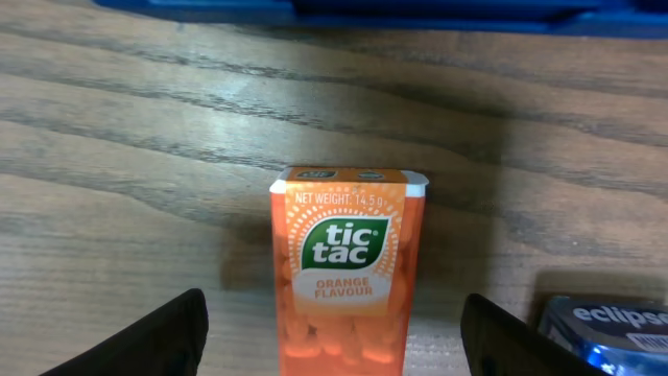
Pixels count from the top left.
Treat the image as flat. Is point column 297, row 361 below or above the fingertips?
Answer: Point column 297, row 361 appears below the fingertips in the image.
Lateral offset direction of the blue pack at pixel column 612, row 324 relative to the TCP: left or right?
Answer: To line up with the blue pack at pixel column 612, row 324, the gripper must shift right.
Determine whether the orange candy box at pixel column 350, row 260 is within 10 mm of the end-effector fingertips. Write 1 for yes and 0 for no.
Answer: 0
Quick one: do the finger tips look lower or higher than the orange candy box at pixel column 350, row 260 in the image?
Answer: The finger tips are lower in the image.
